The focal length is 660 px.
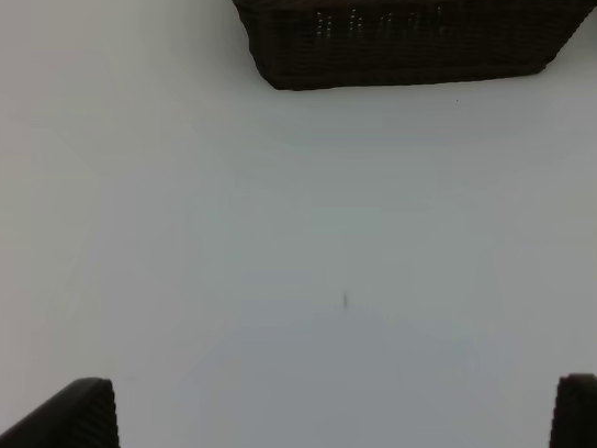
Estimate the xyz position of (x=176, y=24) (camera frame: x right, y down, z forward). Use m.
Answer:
(-0.104, -0.169, 0.576)

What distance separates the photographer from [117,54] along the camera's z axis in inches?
21.71

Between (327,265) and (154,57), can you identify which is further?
(154,57)

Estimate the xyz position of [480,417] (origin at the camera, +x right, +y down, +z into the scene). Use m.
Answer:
(0.106, 0.113, 0.385)

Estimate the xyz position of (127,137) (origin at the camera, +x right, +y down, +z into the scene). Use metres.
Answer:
(-0.126, -0.064, 0.499)

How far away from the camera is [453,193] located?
1.579 feet

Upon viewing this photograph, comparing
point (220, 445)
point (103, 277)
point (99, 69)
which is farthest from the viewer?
point (99, 69)

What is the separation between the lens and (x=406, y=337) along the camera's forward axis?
0.413 metres

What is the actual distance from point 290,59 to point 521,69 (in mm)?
191

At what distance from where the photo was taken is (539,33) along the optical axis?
503 millimetres

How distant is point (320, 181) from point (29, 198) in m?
0.201

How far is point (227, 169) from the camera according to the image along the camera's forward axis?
0.486m

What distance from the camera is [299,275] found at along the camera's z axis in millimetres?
437

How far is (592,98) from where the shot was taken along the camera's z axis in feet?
1.788

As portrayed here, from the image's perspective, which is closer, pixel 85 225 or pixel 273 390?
pixel 273 390

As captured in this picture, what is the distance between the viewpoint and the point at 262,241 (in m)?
0.451

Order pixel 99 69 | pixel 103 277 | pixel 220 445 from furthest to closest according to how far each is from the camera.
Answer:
pixel 99 69 → pixel 103 277 → pixel 220 445

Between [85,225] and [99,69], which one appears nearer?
[85,225]

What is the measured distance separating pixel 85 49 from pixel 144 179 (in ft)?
0.483

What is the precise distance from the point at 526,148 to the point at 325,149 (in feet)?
0.507

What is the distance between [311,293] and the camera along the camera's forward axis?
0.429 m

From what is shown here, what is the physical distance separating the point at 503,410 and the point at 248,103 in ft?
0.960

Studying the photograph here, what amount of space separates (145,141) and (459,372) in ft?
0.909
